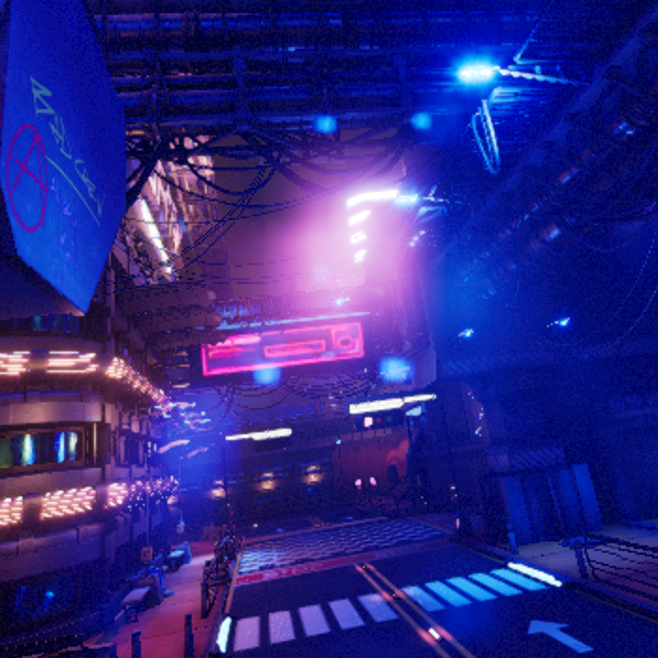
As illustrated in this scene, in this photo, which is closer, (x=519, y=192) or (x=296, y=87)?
(x=296, y=87)

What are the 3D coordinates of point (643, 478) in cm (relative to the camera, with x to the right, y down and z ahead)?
(1425, 647, 2800)

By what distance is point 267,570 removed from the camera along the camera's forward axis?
32056mm

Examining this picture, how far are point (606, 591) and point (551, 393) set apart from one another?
44.3 ft

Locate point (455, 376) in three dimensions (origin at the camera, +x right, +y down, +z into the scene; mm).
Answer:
(5989, 2006, 28650)

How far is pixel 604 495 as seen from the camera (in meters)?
29.2

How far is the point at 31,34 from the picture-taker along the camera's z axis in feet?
26.7

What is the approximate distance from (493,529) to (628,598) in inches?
468

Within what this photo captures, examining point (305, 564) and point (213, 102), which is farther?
point (305, 564)

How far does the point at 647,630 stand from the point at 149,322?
84.9ft

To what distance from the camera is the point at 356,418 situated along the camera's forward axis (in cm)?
3234

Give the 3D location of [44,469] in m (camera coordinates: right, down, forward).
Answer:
(-9.87, 4.61, 22.57)

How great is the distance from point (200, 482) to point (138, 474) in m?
37.1

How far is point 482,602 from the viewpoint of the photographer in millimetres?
19725

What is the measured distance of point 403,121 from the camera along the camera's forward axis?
57.6 ft

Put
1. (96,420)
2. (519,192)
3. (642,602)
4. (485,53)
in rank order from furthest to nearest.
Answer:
(96,420), (519,192), (485,53), (642,602)

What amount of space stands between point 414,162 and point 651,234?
45.4 feet

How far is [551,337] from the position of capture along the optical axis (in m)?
28.5

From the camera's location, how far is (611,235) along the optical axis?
32.7 m

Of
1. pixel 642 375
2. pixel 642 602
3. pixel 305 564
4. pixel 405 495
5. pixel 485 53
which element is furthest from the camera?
pixel 405 495

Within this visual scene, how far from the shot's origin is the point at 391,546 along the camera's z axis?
33.5m

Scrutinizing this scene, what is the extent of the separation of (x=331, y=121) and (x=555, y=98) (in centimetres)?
658

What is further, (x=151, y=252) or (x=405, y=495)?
(x=405, y=495)
